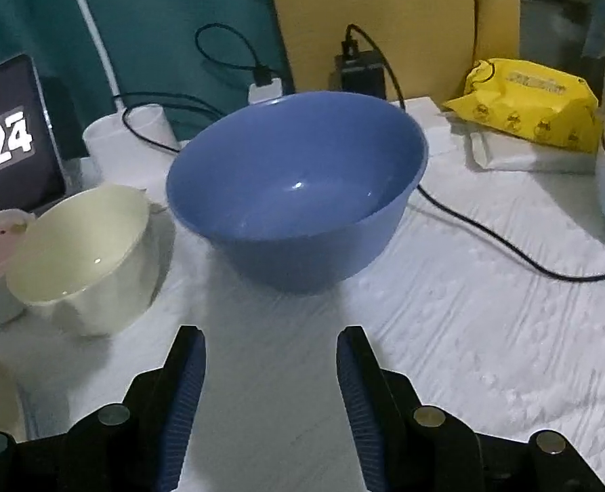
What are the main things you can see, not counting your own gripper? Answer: Bowls, black cables, chargers, a yellow packet, a dark screen
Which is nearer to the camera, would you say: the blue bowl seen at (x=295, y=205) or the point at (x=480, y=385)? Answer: the point at (x=480, y=385)
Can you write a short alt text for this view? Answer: A robot gripper reaches toward bowls on a white-covered surface, with cables and a yellow packet behind them.
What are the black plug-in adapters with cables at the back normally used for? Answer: They are normally used to power or charge electronic devices.
